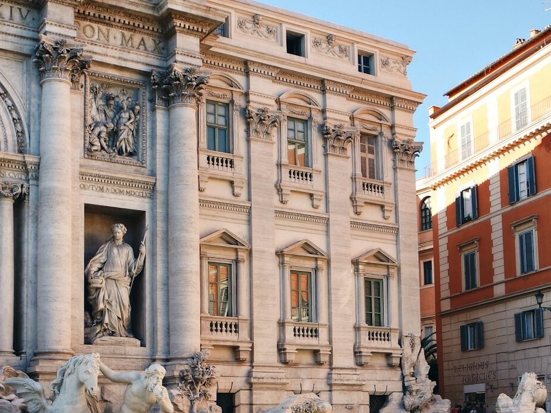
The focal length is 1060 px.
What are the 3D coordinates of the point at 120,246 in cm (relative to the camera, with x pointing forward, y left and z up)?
(2460, 362, -95)

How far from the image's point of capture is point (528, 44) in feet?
123

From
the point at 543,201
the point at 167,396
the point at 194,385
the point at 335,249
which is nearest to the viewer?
the point at 167,396

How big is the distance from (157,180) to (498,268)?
15.4 meters

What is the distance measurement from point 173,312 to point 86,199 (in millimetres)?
3344

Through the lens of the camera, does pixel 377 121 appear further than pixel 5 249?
Yes

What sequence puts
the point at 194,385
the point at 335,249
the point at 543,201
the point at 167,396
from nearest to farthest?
the point at 167,396 → the point at 194,385 → the point at 335,249 → the point at 543,201

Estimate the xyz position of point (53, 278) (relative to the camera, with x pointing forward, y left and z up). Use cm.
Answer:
(2264, 479, -156)

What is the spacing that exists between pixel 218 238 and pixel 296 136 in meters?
4.19

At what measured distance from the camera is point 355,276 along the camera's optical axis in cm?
2938

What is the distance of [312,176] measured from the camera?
95.2 feet

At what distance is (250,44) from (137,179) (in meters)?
5.82

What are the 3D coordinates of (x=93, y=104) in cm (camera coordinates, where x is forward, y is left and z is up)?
(2480, 431, 241)

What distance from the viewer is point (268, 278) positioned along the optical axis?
1078 inches

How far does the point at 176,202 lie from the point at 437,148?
1920 cm

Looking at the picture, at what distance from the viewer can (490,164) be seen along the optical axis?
124ft

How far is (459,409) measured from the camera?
33.9 meters

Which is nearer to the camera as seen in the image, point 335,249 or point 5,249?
point 5,249

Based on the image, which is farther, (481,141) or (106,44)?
(481,141)

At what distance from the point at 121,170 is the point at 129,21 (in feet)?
12.2

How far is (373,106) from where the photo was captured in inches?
1212

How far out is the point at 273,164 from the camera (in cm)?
2821

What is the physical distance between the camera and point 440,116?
137 ft
